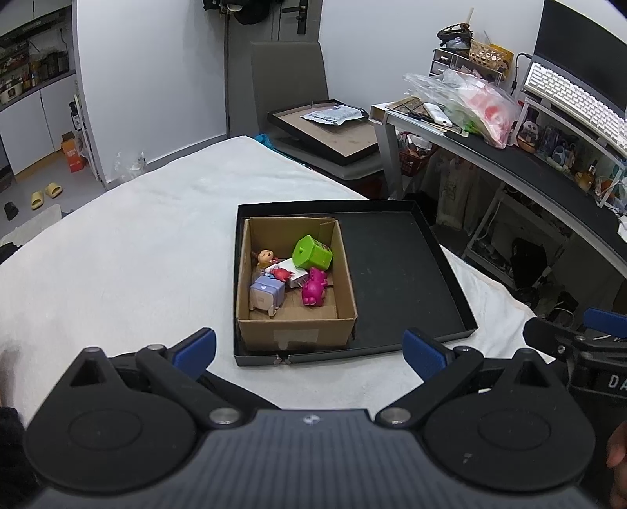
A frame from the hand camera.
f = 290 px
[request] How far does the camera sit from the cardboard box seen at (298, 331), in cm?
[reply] Maybe 34.9 cm.
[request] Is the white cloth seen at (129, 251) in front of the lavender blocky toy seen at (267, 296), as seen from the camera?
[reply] no
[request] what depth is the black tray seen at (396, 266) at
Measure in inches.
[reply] Roughly 21.0 in.
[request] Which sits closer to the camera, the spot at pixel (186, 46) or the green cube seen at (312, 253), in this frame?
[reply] Going with the green cube seen at (312, 253).
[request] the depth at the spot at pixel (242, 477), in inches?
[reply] It's roughly 1.6 in from the lens.
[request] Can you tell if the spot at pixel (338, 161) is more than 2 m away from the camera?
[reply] no
